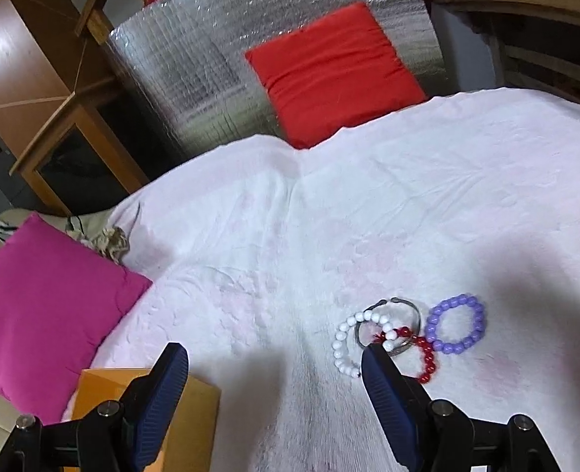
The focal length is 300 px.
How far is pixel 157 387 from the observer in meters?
0.08

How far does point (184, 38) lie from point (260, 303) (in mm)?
881

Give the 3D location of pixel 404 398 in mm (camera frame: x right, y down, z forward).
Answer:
(35, 47, 76)

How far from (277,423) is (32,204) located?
119.3 cm

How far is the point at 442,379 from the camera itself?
7.87 inches

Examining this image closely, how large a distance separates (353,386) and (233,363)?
137 millimetres

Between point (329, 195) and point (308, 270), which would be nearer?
point (308, 270)

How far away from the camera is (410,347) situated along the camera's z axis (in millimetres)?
236

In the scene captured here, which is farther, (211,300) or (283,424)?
(211,300)

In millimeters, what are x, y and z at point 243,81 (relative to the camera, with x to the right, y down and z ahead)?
(-142, -509, 896)

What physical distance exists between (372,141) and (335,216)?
0.23 metres

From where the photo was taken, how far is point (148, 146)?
93.9 centimetres

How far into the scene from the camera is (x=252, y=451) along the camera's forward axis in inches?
8.55

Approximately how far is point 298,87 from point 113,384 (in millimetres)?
794

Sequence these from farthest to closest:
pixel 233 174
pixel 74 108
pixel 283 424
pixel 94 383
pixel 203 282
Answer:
pixel 74 108 > pixel 233 174 > pixel 203 282 > pixel 94 383 > pixel 283 424

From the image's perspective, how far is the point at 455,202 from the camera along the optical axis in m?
0.33

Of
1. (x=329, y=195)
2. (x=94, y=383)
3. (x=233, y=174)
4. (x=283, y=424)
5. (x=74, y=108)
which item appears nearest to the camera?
(x=283, y=424)

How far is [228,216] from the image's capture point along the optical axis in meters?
0.56

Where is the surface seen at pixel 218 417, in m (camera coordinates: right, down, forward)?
(-0.070, 0.179, 0.257)

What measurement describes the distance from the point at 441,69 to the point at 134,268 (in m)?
1.11

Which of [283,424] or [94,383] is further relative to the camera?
[94,383]

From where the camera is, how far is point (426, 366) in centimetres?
21.4

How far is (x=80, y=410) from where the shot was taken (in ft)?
0.89
